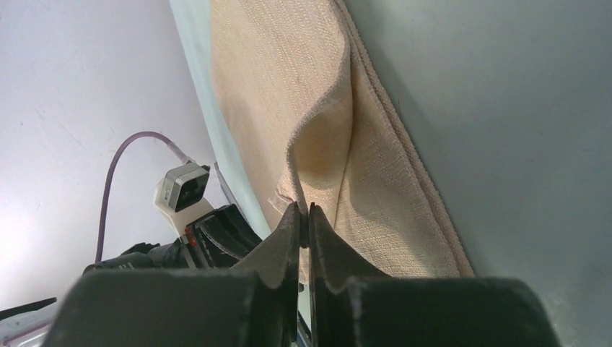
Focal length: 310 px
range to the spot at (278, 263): 3.1 inches.
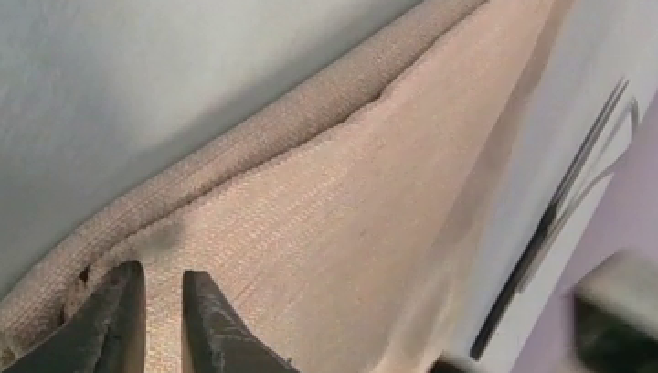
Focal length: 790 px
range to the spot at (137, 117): 5.2 inches.
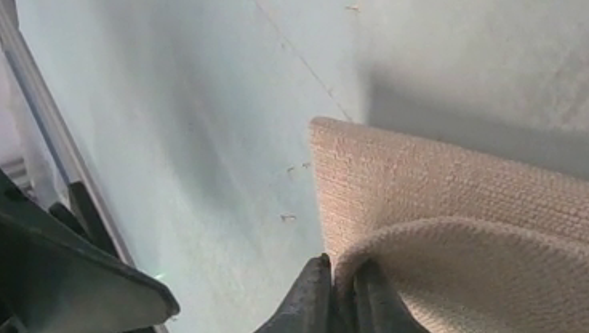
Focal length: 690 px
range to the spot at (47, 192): 28.3 inches.
